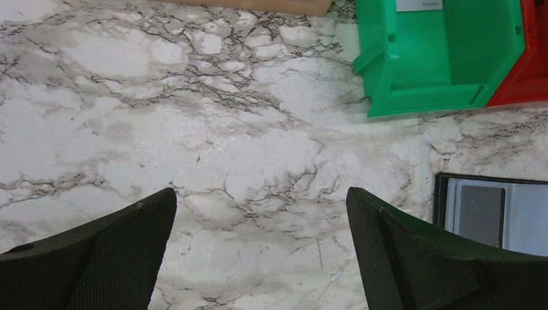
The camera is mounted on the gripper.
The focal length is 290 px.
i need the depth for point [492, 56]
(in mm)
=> About 261 millimetres
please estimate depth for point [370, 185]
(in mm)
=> About 308 millimetres
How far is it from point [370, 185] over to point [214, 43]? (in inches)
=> About 8.6 inches
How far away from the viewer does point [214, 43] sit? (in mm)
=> About 299 millimetres
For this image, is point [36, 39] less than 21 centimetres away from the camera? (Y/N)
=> N
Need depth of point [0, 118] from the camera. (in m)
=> About 0.279 metres
